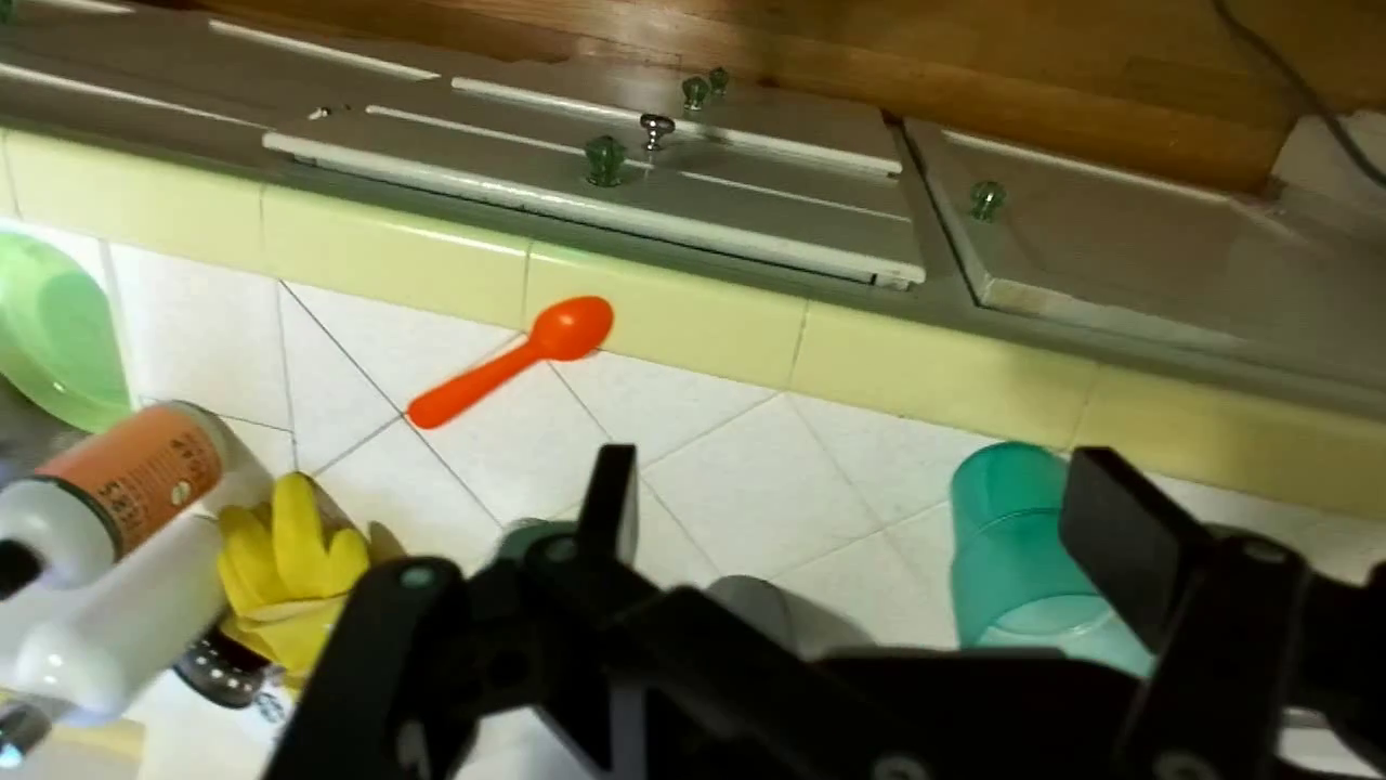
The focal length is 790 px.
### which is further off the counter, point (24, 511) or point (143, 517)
point (24, 511)

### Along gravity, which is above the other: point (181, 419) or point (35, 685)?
point (35, 685)

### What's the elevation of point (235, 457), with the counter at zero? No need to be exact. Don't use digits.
zero millimetres

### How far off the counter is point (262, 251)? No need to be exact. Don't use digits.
zero millimetres

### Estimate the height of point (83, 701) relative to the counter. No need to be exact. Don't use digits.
one hundred twenty-seven millimetres

